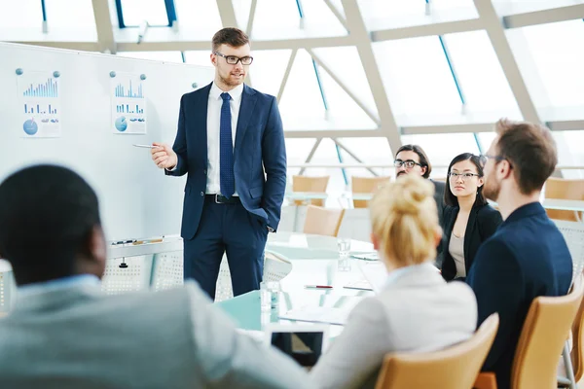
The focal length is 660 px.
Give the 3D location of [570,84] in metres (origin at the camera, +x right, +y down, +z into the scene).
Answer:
(4.61, -1.82, 10.91)

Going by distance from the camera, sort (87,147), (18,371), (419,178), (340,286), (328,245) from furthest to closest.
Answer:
1. (328,245)
2. (87,147)
3. (340,286)
4. (419,178)
5. (18,371)

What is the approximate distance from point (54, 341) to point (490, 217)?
2.80 metres

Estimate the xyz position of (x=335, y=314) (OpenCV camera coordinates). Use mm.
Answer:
(166, 462, 2537)

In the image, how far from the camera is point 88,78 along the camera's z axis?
3738mm

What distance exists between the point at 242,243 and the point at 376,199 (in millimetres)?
1628

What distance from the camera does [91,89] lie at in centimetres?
375

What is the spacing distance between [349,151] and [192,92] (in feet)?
29.7

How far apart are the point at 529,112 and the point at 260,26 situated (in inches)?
178

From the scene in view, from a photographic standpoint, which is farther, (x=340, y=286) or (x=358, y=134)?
(x=358, y=134)

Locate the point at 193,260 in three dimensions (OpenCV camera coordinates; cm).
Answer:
(-51, 34, 344)

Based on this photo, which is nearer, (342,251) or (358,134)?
(342,251)

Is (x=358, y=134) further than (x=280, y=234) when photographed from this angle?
Yes

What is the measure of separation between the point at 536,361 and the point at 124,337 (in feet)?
5.00

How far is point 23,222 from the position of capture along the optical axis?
1.07 m

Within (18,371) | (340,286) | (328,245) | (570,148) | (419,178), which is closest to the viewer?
(18,371)

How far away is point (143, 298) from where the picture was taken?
107cm

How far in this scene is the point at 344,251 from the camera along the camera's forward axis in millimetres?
3787

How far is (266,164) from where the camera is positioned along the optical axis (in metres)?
3.51

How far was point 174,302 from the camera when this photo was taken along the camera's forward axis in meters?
1.05

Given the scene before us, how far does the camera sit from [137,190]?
13.0ft

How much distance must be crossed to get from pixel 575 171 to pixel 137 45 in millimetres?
7752

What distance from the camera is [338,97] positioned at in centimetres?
1295
